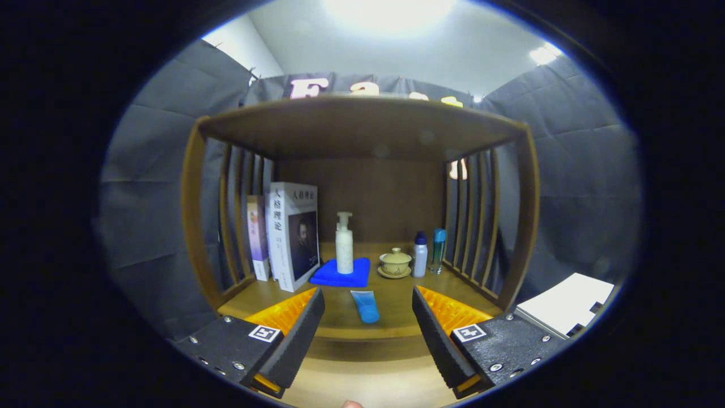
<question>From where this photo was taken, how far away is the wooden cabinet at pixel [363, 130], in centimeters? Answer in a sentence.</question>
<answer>Measured from the camera, the wooden cabinet at pixel [363, 130] is 29 cm away.</answer>
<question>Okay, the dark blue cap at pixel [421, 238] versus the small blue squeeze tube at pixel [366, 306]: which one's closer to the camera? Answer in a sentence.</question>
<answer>The dark blue cap at pixel [421, 238] and the small blue squeeze tube at pixel [366, 306] differ in depth, and the closer of them is the small blue squeeze tube.</answer>
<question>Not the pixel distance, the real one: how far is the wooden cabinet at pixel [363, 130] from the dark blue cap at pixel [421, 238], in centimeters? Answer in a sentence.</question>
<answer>The 3D distance between the wooden cabinet at pixel [363, 130] and the dark blue cap at pixel [421, 238] comes to 31 cm.</answer>
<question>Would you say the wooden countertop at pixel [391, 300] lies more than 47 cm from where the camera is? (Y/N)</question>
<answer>N</answer>
